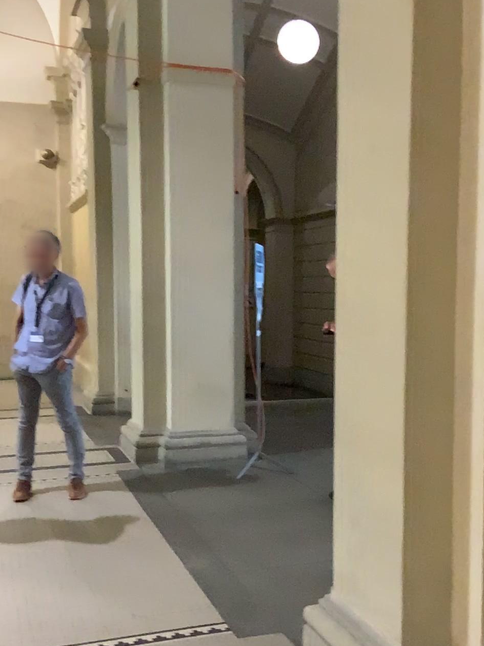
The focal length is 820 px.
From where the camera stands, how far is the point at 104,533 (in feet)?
15.6

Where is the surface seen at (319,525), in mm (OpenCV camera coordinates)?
(470, 1220, 4885)

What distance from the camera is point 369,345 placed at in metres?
2.86

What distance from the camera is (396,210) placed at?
8.99 feet

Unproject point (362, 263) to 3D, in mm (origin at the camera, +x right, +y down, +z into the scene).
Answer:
(422, -206, 2870)

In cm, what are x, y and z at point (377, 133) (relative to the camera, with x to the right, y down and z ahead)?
(46, -64, 276)

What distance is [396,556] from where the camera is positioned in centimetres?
272

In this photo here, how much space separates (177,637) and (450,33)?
2.56m

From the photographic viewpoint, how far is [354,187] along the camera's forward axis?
2836mm

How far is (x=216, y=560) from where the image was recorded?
435cm

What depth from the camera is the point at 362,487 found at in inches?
114

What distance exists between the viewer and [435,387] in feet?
8.70

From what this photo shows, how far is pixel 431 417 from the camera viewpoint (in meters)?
2.67
